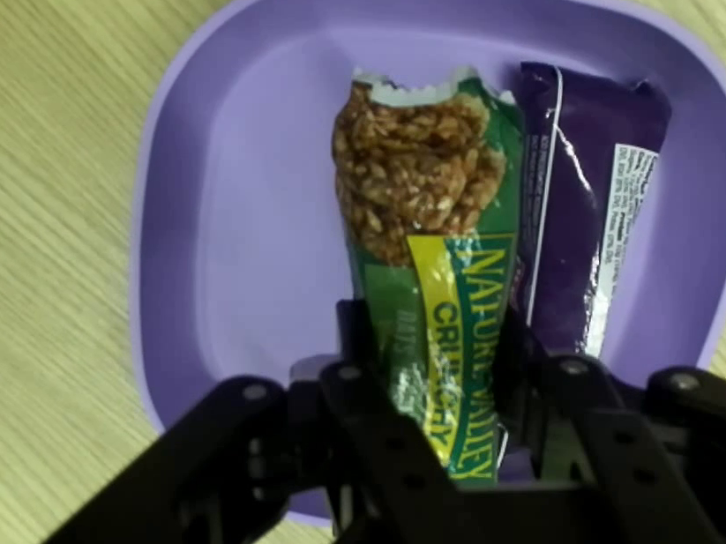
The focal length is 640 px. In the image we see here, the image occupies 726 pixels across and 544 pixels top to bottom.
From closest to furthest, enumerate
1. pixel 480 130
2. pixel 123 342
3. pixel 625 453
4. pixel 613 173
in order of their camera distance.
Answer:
pixel 625 453 → pixel 480 130 → pixel 613 173 → pixel 123 342

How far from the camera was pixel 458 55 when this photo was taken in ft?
0.677

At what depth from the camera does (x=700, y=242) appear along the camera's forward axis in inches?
8.42

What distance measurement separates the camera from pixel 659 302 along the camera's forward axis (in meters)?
0.229

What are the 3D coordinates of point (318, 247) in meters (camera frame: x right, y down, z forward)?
(-0.016, -0.009, 0.228)

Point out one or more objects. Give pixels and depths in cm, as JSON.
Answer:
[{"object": "purple plate", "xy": [265, 192], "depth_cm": 22.1}]

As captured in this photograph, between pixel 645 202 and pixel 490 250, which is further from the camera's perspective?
pixel 645 202

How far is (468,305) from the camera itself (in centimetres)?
14.3

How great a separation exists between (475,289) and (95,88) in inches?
5.73

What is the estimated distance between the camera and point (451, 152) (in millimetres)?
134

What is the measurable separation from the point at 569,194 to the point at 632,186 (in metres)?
0.019

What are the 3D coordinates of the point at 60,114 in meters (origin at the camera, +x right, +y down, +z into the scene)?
(-0.102, -0.053, 0.210)

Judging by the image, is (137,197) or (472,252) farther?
(137,197)

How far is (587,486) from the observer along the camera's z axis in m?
0.096

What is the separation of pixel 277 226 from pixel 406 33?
7.6cm

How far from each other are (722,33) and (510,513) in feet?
0.606

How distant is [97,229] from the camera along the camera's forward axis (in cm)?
22.3

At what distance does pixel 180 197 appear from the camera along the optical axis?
213 mm
